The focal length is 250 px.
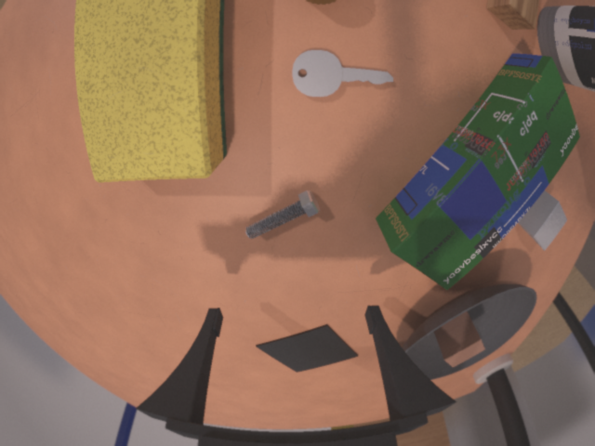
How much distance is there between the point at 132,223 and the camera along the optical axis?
0.14 m

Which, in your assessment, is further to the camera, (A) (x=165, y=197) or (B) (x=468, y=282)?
(B) (x=468, y=282)

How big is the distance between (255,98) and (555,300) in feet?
5.12

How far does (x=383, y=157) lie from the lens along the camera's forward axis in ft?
0.38

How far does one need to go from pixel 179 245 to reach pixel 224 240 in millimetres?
33

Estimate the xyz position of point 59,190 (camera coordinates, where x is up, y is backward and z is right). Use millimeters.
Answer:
(25, -123, -183)

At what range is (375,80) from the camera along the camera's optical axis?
0.307 feet

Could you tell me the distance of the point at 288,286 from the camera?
16.8 centimetres

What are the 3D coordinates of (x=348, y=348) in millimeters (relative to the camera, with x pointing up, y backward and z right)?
(-124, -217, 50)

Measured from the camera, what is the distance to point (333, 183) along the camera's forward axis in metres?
0.13

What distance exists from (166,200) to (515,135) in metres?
0.19

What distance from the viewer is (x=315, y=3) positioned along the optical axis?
0.250ft

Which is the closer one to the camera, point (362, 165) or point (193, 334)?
point (362, 165)

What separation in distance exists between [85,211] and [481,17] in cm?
28.0

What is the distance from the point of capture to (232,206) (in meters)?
0.13

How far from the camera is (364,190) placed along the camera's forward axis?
12.8cm

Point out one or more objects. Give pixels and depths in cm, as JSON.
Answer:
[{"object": "box", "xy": [484, 172], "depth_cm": 8.6}, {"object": "block", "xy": [458, 340], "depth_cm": 17.0}, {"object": "tile", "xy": [309, 349], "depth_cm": 21.6}, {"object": "sponge", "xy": [151, 87], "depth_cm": 7.2}, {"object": "bolt", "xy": [284, 215], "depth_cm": 12.6}, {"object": "cube", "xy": [544, 220], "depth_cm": 10.3}]
